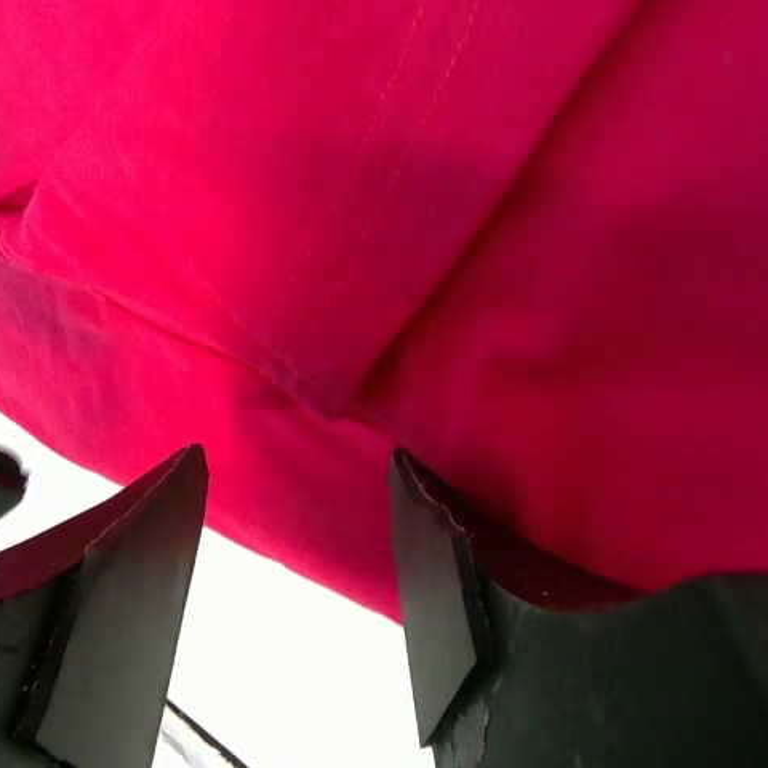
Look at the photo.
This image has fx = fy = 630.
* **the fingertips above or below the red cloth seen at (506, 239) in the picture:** Below.
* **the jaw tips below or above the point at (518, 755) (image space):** Above.
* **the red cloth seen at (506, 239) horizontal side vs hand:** Right.
